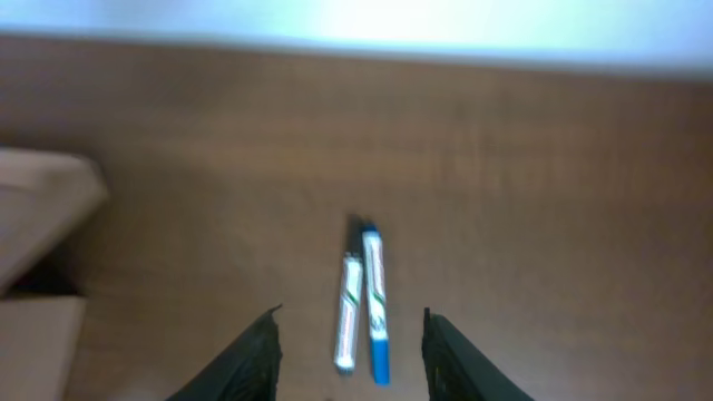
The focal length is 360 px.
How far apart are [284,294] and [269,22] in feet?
0.915

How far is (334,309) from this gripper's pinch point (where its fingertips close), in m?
0.259

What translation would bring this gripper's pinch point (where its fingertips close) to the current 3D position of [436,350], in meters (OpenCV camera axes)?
(0.019, -0.001, -0.015)

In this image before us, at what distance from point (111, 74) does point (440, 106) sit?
36.6 cm

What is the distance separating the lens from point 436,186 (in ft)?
1.202

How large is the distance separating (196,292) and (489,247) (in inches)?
11.36

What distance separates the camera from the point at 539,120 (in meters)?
0.379

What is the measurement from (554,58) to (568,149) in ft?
0.337

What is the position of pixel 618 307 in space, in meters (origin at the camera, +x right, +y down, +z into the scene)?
(0.251, 0.103, 0.338)

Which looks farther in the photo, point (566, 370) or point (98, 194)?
point (98, 194)

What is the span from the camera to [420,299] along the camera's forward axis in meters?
0.344

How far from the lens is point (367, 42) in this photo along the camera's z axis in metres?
0.393

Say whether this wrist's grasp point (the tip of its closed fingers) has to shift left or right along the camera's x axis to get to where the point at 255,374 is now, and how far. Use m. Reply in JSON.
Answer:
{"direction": "left", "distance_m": 0.020}

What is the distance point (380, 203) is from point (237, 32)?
0.245 metres

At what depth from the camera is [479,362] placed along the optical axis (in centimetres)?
6.7

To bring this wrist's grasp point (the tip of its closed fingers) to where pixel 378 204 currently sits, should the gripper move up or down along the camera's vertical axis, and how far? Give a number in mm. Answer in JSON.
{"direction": "up", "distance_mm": 30}

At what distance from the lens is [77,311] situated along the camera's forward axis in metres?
0.348

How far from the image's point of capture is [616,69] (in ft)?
1.277

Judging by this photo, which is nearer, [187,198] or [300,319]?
[300,319]

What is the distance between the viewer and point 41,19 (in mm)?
401

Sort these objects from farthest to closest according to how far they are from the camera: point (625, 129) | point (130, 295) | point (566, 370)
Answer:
point (625, 129) → point (130, 295) → point (566, 370)

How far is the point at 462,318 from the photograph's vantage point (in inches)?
13.37

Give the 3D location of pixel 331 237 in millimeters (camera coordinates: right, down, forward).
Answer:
(-22, 38, 358)

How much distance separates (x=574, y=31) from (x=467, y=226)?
0.217 metres

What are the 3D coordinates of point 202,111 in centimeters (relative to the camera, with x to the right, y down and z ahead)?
(-16.3, -9.4, 38.9)

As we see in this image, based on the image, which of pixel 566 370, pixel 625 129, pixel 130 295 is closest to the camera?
pixel 566 370

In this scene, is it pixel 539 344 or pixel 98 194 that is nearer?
pixel 539 344
